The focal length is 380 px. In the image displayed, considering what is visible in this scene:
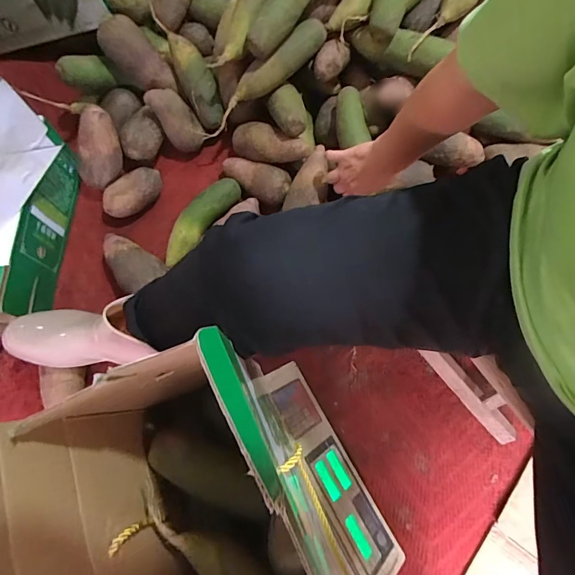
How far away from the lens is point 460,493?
2.000ft

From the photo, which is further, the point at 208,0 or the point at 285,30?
the point at 208,0

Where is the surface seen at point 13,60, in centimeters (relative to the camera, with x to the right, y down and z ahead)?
(-59.1, -48.9, 81.8)

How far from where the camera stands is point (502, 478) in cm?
61.8

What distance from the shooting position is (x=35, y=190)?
60.2 centimetres

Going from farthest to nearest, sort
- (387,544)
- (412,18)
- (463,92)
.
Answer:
(412,18) → (387,544) → (463,92)

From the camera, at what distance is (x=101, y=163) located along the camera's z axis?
681mm

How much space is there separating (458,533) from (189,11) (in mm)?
1046

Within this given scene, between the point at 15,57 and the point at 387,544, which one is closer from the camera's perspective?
the point at 387,544

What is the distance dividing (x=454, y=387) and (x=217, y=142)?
0.642m

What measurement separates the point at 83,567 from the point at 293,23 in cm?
73.5

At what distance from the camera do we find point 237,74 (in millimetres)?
662

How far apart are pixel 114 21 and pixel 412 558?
3.326 feet

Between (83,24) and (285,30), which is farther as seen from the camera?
(83,24)

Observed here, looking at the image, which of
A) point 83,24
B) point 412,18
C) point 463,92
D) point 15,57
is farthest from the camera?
point 15,57

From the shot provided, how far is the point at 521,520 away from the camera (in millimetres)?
580

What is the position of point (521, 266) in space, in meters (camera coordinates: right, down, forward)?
(0.201, -0.018, 0.326)

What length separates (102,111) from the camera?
25.50 inches

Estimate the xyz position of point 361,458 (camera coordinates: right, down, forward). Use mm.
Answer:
(119, 277, 615)

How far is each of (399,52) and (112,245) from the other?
23.00 inches

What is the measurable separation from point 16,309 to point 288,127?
0.520 meters

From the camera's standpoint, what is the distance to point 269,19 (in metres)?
0.592

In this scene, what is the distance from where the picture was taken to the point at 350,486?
1.906 feet
